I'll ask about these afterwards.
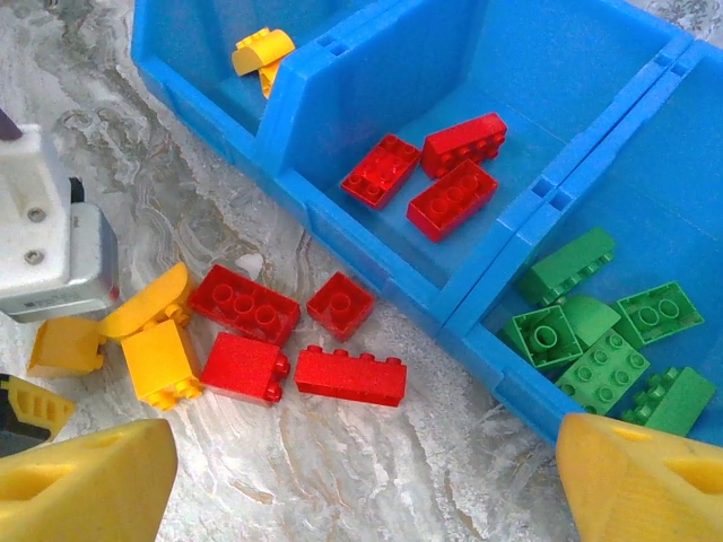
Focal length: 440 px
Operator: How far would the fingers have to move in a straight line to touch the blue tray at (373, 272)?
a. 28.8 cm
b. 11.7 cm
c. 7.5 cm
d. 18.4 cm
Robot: d. 18.4 cm
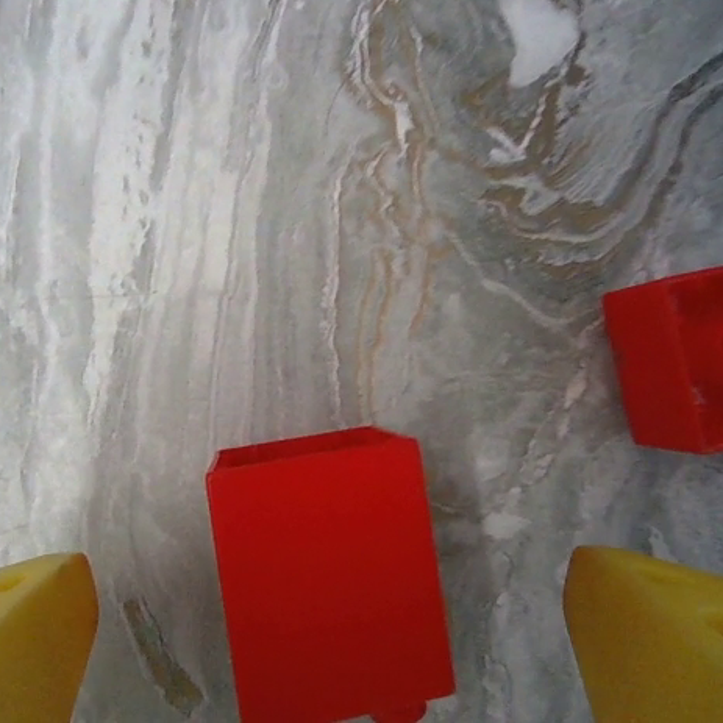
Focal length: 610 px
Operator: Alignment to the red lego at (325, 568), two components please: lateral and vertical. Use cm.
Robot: 0.1 cm left; 0.5 cm up
